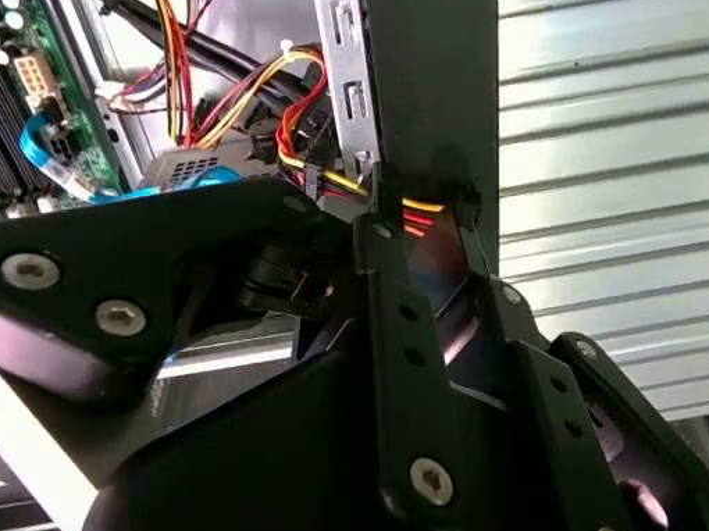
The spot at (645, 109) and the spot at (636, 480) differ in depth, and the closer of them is the spot at (636, 480).
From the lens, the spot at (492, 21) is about 14.6 centimeters away.
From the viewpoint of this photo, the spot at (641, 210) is 39.8 centimeters away.
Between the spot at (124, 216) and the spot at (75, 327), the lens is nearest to the spot at (75, 327).
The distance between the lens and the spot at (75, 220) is 8.2 centimeters.
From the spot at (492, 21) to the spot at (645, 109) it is 25.8 centimeters.
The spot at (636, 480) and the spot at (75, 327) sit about 9.6 centimeters from each other.
